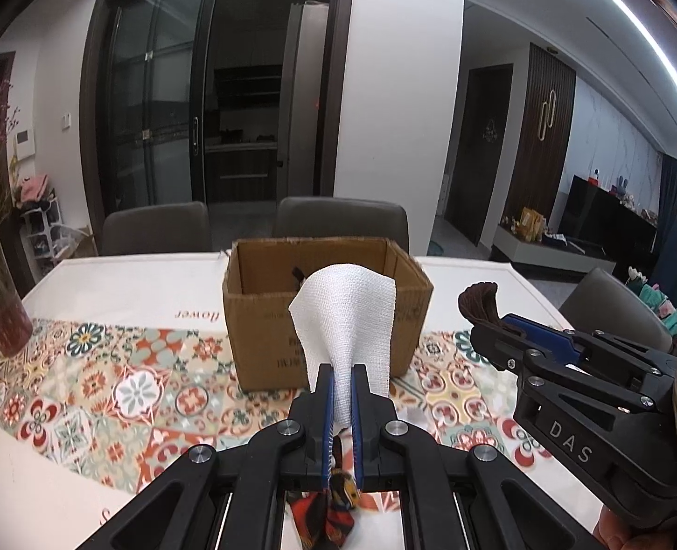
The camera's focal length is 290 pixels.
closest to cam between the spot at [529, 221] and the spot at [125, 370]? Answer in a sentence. In this photo, of the spot at [529, 221] and the spot at [125, 370], the one closer to the camera is the spot at [125, 370].
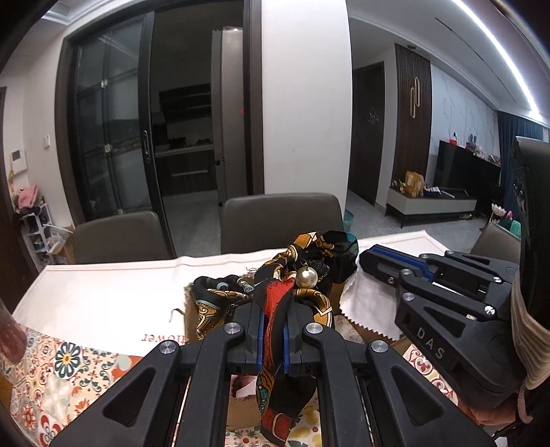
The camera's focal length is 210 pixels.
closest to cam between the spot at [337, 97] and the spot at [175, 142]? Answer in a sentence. In this photo, of the spot at [337, 97] and the spot at [175, 142], the one closer to the camera is the spot at [337, 97].
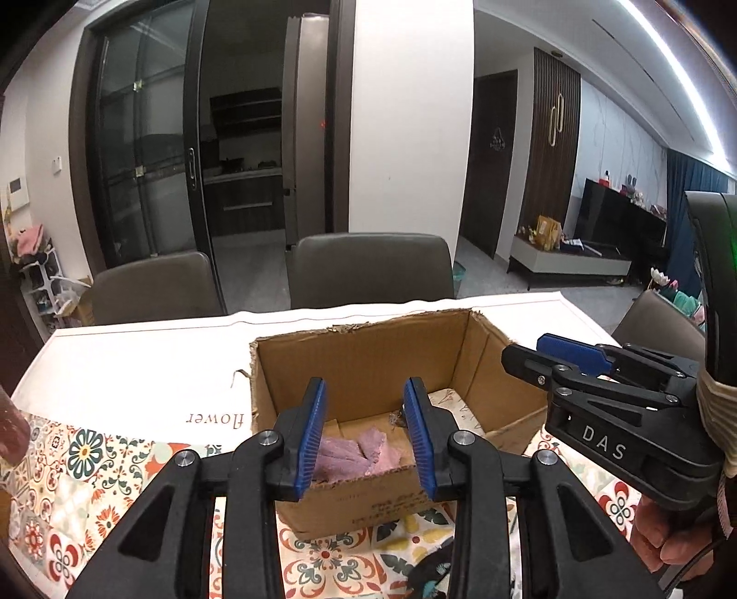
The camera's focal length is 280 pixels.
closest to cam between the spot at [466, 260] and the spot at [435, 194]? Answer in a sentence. In this photo, of the spot at [466, 260] and the spot at [435, 194], the one closer to the camera is the spot at [435, 194].
